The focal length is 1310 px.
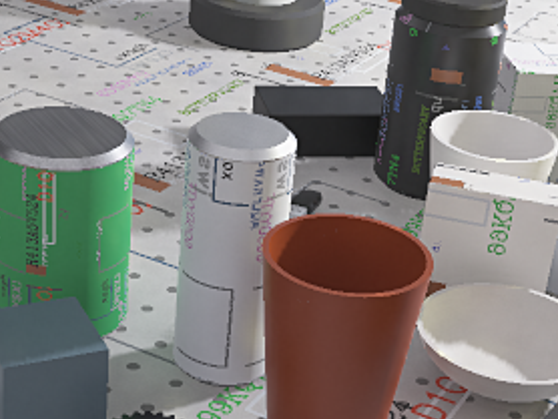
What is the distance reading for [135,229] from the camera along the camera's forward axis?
32.13 inches

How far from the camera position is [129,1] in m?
1.213

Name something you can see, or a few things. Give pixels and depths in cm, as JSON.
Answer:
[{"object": "cup", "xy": [336, 335], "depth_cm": 56.9}]

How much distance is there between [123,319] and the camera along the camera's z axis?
71.0 centimetres

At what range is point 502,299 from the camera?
73.6cm

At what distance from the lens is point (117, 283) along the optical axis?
0.690 m

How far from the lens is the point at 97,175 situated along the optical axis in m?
0.648

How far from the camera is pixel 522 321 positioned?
73.2 cm

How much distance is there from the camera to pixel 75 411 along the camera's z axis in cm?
61.1
